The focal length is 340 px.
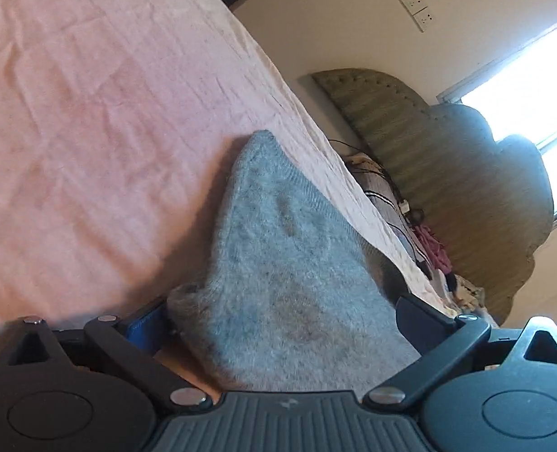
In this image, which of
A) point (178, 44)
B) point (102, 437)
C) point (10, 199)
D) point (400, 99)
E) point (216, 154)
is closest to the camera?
point (102, 437)

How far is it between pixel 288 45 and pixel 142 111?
1164 millimetres

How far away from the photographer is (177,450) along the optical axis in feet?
0.151

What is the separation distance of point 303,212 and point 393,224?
2.621 feet

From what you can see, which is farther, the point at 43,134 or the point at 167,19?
the point at 167,19

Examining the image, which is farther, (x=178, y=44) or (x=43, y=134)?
(x=178, y=44)

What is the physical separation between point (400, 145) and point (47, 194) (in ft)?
4.625

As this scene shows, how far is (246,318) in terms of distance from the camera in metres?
0.160

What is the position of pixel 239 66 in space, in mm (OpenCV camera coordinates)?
(-51, -205, 400)

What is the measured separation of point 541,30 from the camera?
0.993 m

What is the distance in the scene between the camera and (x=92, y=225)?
0.125m

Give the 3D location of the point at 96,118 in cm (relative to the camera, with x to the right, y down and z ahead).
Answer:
(-9.5, -5.5, 15.2)

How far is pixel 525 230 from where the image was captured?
151.3 centimetres

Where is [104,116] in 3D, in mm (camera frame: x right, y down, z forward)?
(-93, -58, 158)

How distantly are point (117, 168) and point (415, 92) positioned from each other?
134.2cm

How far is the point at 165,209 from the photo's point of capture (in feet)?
0.558

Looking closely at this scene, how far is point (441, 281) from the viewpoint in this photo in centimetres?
122.5

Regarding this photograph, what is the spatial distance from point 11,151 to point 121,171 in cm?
6.0

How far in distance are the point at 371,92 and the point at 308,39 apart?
0.324 meters

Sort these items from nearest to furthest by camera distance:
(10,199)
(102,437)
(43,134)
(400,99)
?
(102,437)
(10,199)
(43,134)
(400,99)

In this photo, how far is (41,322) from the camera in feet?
0.274

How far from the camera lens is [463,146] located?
4.307ft

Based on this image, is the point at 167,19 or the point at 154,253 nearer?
the point at 154,253
